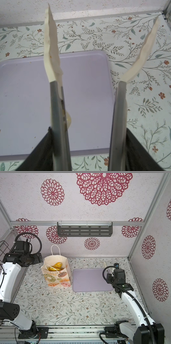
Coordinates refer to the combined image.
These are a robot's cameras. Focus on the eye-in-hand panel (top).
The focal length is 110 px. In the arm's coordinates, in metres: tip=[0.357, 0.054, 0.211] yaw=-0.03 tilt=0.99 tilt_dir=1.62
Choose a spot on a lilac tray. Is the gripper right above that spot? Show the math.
Lilac tray: pixel (20, 95)
Where the gripper would land: (97, 136)
Error right in the picture ≈ -0.227 m
Error up in the picture ≈ 0.102 m
Picture right, in the arm's axes = (cos(yaw), sin(yaw)) = (cos(-0.03), sin(-0.03)) = (1.000, -0.030)
Picture up, in the arm's axes = (-sin(yaw), cos(yaw)) = (0.030, 1.000)
Move = error right * picture right + error up * picture up = -0.227 * (1.000, -0.030) + 0.102 * (0.030, 1.000) = (-0.224, 0.109) m
New position = tip + move = (0.357, 0.054) + (-0.224, 0.109) = (0.133, 0.163) m
Length of the move = sqrt((-0.224)^2 + 0.109^2) = 0.249 m
Lined up (within 0.02 m)? 0.249 >= 0.02, so no
